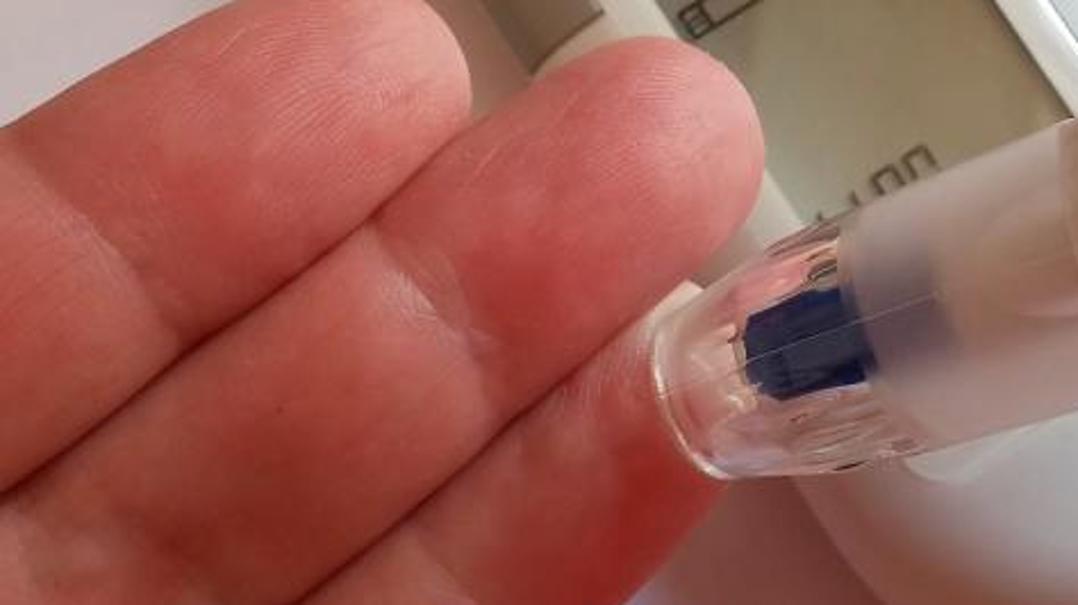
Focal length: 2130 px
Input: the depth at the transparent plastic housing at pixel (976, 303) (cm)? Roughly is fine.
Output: 13 centimetres
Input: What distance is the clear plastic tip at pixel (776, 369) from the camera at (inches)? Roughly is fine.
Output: 6 inches
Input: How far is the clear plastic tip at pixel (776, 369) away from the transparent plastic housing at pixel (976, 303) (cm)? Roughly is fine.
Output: 2 centimetres
